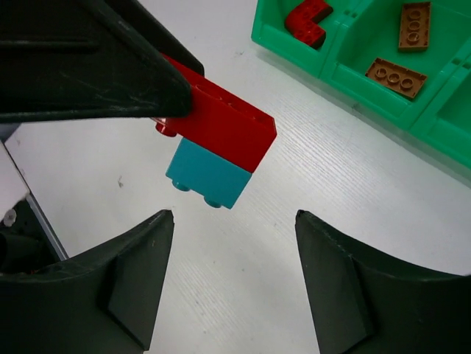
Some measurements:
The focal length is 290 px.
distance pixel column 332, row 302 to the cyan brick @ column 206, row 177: 7 cm
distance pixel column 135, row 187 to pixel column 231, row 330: 24 cm
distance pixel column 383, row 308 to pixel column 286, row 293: 29 cm
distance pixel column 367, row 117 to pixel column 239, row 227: 21 cm
